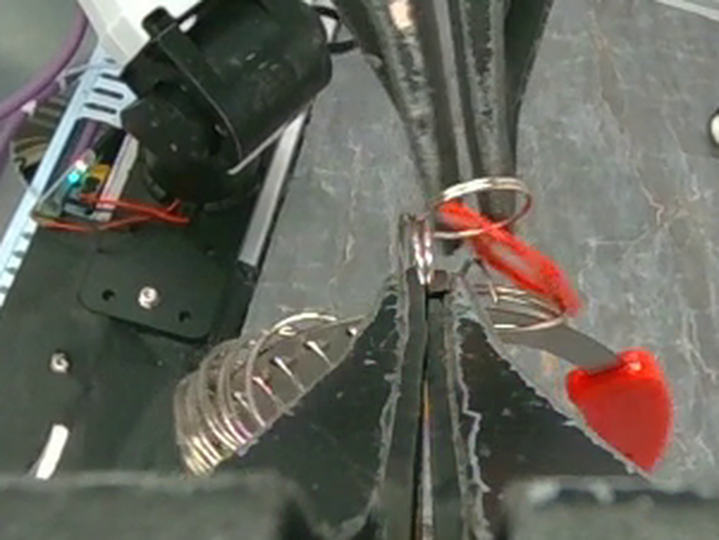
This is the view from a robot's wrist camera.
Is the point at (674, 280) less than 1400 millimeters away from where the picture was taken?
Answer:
Yes.
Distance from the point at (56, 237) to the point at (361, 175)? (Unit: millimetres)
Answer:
170
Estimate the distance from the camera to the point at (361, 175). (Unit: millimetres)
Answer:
598
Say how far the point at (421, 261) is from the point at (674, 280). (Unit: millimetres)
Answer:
480
